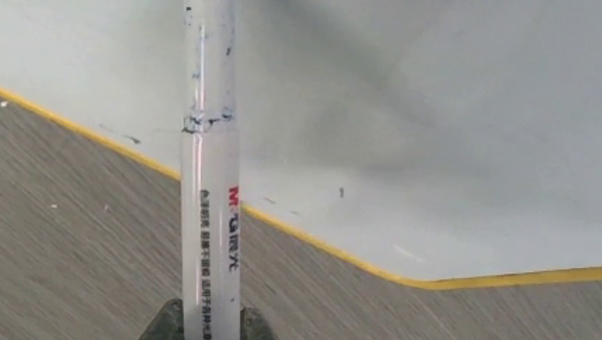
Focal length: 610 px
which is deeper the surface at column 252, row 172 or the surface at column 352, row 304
the surface at column 352, row 304
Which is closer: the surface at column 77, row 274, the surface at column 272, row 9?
the surface at column 272, row 9
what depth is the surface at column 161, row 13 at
about 128 millimetres
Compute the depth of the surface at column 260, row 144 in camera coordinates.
about 174 millimetres
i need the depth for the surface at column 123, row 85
about 168 millimetres
